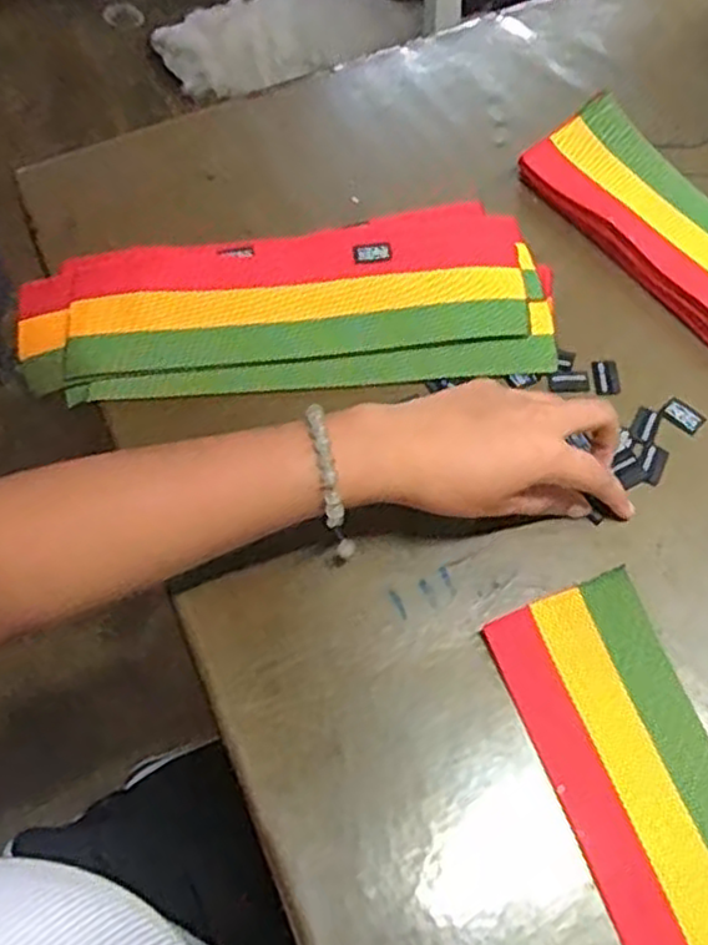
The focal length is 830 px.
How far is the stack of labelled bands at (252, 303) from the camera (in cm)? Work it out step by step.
Edges: (15, 324), (549, 283)
True span ≈ 34.2 cm
Span in pixels = √((549 − 15)² + (324 − 283)²) = 536 px
Depth = focal length × true span / span in pixels = 830 × 34.2 / 536 = 53.0 cm
